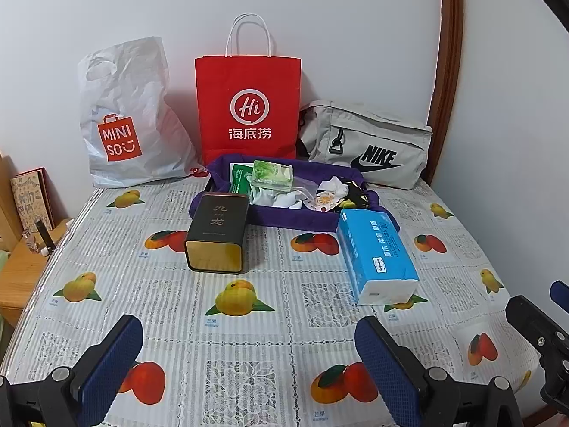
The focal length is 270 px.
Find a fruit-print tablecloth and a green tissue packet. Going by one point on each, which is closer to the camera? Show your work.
Fruit-print tablecloth: pixel (253, 331), depth ≈ 31.4 cm
Green tissue packet: pixel (273, 172), depth ≈ 47.5 cm
Depths: 31.4 < 47.5
Answer: fruit-print tablecloth
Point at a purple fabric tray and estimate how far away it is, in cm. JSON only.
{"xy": [287, 220], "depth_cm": 45.4}
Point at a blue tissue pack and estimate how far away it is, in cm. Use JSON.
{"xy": [377, 254], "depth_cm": 33.6}
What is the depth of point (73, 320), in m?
0.304
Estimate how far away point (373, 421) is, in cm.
22.0
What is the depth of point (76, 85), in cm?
51.7
